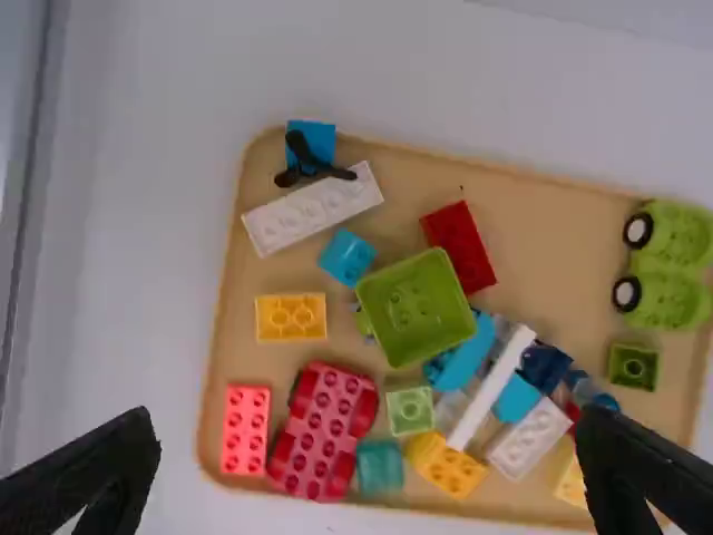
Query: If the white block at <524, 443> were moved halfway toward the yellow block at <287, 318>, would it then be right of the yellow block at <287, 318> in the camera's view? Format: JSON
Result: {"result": "yes"}
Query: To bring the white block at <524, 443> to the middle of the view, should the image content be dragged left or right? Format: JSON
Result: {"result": "left"}
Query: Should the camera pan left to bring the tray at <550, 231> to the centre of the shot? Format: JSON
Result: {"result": "no"}
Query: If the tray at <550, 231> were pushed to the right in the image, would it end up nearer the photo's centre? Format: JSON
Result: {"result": "no"}
